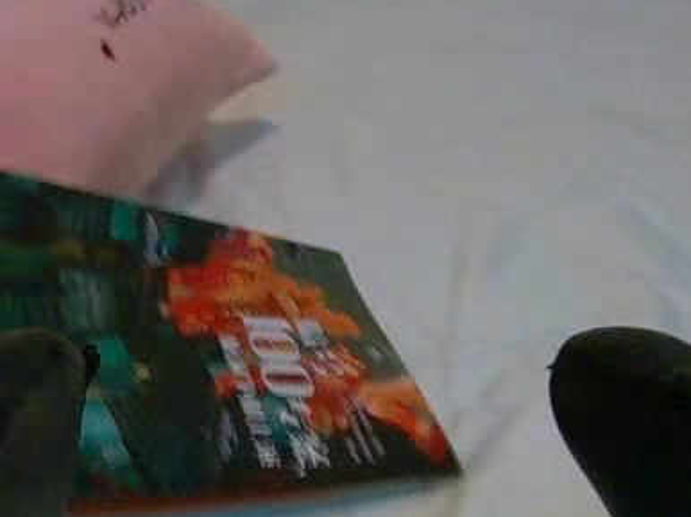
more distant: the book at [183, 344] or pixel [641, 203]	Pixel [641, 203]
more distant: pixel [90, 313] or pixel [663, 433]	Pixel [90, 313]
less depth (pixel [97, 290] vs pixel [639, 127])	Pixel [97, 290]
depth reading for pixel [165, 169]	50.1cm
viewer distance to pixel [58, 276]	27.1cm
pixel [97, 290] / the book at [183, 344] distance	4.0cm
